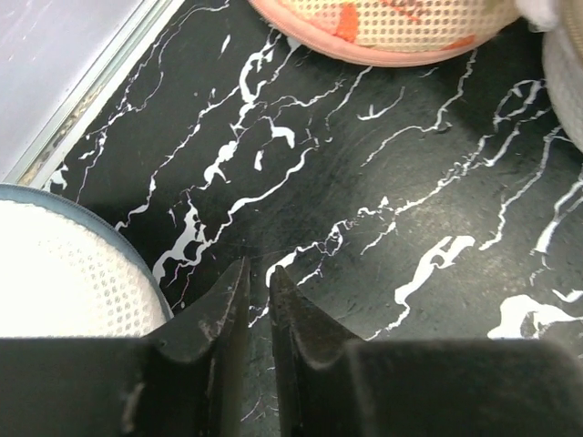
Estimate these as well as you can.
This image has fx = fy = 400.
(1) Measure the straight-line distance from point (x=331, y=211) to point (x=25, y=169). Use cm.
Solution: 20.4 cm
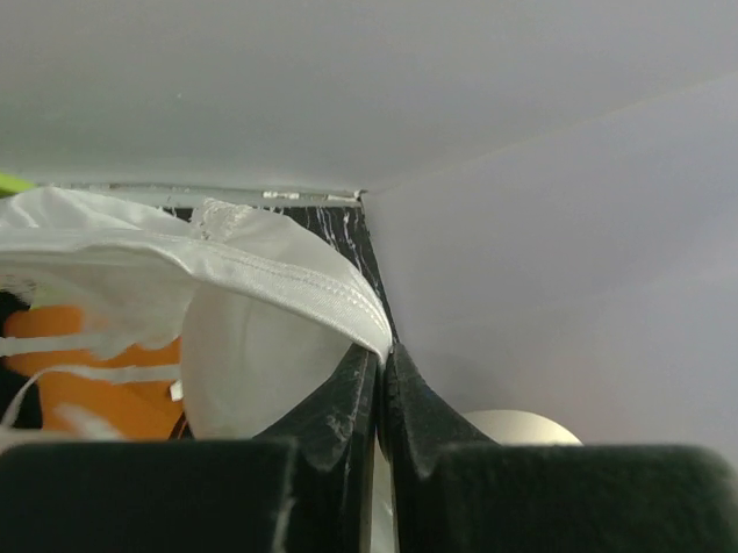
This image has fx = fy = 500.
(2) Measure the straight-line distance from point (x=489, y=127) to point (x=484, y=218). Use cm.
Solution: 18.5 cm
